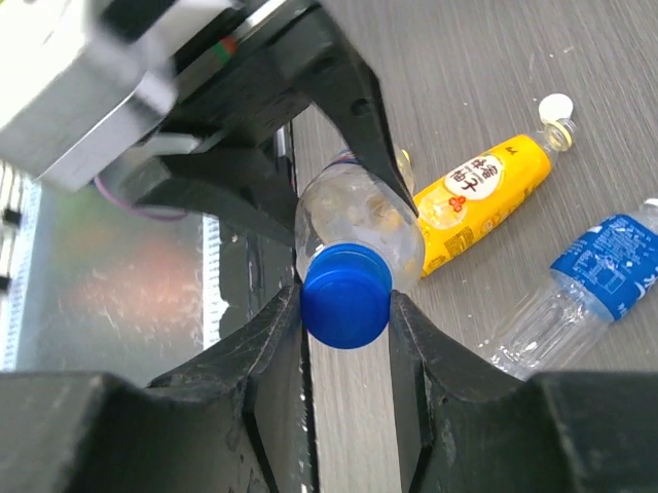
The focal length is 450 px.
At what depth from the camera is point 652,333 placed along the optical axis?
353 mm

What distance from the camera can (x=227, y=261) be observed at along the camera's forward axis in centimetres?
56.0

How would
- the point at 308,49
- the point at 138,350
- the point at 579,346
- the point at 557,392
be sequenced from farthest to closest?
the point at 138,350, the point at 579,346, the point at 308,49, the point at 557,392

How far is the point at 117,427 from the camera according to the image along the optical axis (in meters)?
0.042

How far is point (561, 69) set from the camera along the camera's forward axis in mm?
455

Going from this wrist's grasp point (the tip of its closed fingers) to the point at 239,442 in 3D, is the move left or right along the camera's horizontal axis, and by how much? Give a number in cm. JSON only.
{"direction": "left", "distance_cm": 2.0}

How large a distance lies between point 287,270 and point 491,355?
0.802 feet

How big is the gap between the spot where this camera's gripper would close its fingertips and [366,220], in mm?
45

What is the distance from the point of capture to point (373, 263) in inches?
5.88

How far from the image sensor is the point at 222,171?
0.189m

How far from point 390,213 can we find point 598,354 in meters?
0.292

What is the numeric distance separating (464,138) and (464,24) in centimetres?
15.6

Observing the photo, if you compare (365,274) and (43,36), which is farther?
(365,274)

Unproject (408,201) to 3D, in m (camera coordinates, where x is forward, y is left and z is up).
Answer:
(0.216, -0.039, 0.022)

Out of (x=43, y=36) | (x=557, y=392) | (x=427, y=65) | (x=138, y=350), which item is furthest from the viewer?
(x=138, y=350)

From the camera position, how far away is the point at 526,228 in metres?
0.422

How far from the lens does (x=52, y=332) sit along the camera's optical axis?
2.146 ft

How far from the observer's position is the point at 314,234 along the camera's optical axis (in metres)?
0.188

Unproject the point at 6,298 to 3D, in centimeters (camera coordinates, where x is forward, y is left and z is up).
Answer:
(72.3, 50.7, -8.2)

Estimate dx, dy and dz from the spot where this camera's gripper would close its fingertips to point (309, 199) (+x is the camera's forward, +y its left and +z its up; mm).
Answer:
(51, 14, 38)

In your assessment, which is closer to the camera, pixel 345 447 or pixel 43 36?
pixel 43 36

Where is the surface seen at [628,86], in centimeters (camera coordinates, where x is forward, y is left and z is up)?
(42.1, -29.7, 15.9)

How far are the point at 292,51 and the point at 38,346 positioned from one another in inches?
27.19

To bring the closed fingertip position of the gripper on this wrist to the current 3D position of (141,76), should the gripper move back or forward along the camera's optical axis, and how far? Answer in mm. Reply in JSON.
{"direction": "back", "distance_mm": 51}

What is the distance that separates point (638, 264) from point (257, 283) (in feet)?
1.262

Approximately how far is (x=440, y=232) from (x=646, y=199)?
18.9 centimetres

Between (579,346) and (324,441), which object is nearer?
(579,346)
